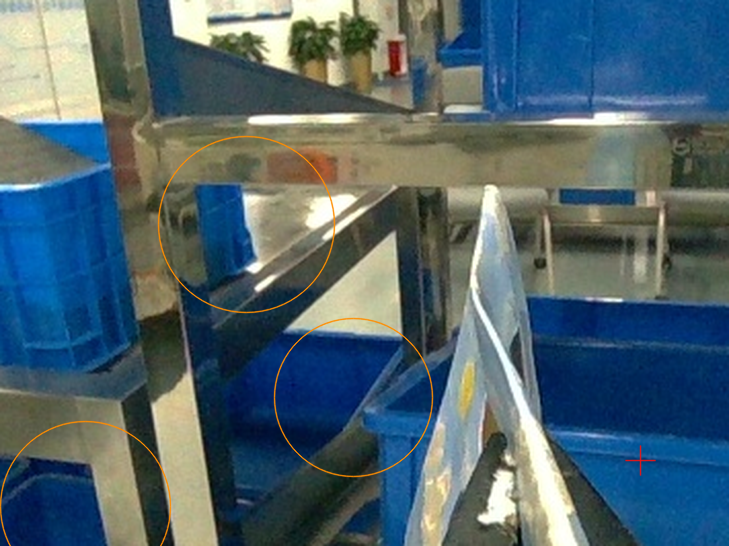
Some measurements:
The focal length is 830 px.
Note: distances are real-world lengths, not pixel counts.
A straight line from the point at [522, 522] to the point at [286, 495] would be 0.800 m long.
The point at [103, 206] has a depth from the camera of 0.735 m.
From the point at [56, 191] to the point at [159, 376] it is 0.188 m.
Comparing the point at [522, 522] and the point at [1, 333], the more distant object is the point at [1, 333].
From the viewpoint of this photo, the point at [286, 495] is 0.850 m away.
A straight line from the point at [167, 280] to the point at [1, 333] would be 0.222 m long.
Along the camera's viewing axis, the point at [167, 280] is 0.587 m out.
